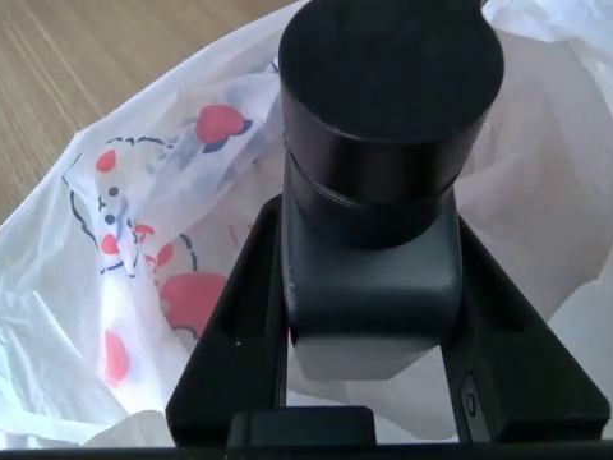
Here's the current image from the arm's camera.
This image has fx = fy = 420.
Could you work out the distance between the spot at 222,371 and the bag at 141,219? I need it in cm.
Estimated: 14.0 cm.
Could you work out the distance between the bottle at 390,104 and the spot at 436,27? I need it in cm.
Estimated: 1.5 cm.
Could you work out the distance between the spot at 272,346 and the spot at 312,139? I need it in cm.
Estimated: 4.2 cm.
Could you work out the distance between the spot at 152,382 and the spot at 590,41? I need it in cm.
Estimated: 21.9 cm.
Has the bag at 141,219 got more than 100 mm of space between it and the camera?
yes
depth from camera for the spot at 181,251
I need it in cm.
Approximately 22.8 cm.
